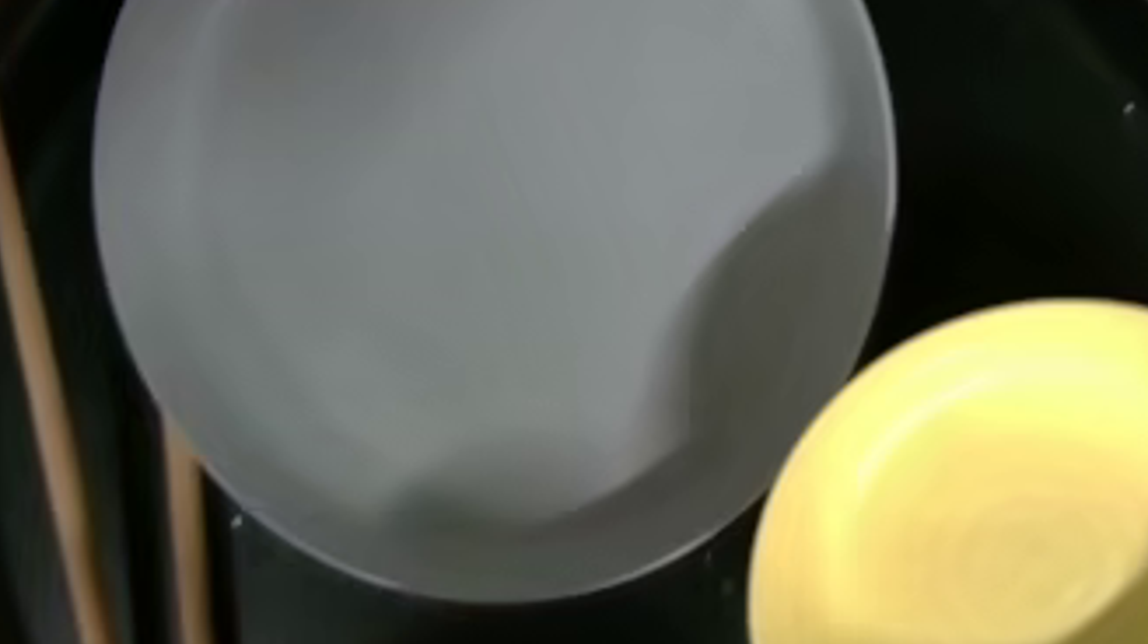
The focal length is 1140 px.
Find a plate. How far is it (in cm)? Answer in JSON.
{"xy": [491, 173], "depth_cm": 27.1}
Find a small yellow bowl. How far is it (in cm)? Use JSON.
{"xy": [1076, 551], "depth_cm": 26.1}
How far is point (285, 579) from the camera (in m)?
0.297
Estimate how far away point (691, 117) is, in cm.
26.2
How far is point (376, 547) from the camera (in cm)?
27.4
